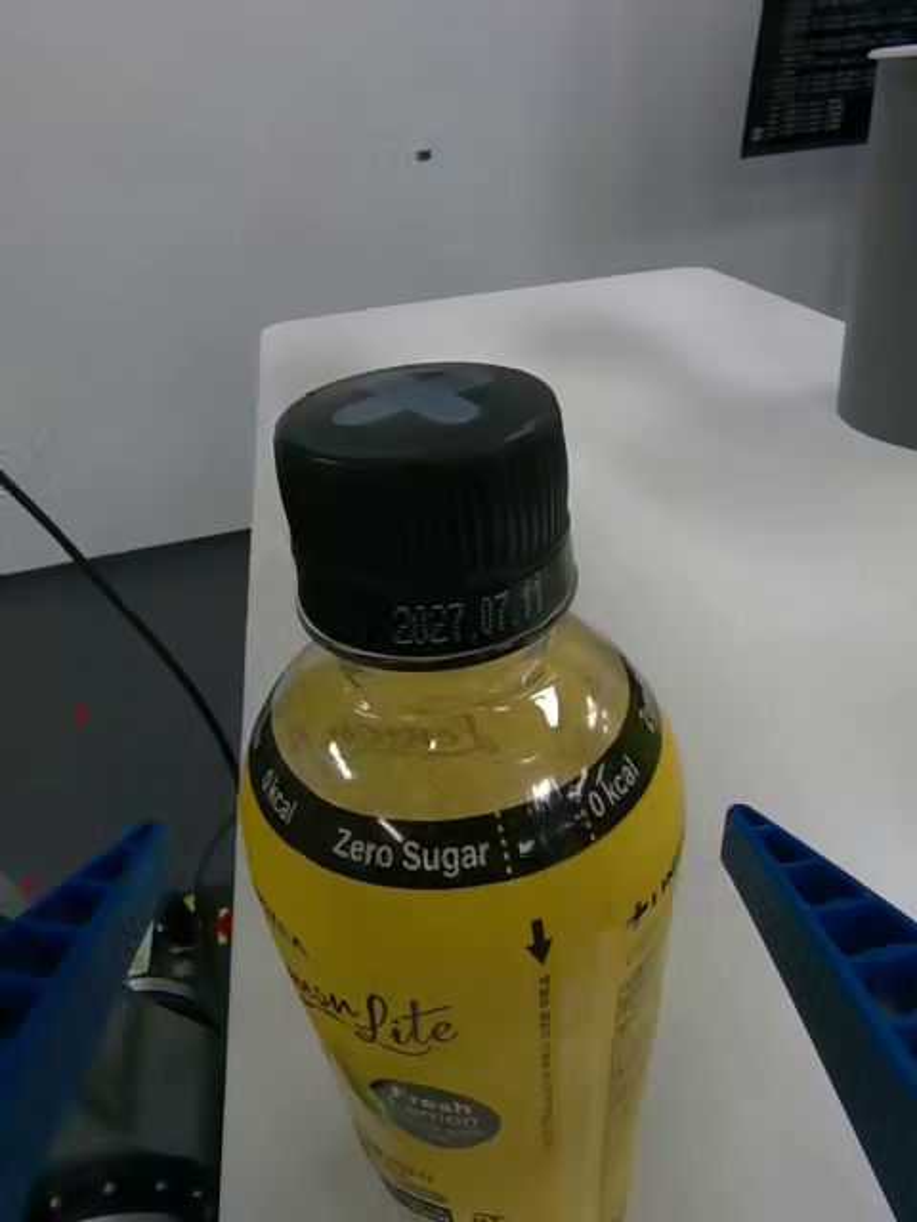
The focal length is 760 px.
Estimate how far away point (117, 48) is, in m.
1.415
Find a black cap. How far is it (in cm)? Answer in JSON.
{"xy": [425, 501], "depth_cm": 6.8}
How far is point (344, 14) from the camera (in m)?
1.466
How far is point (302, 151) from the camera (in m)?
1.575
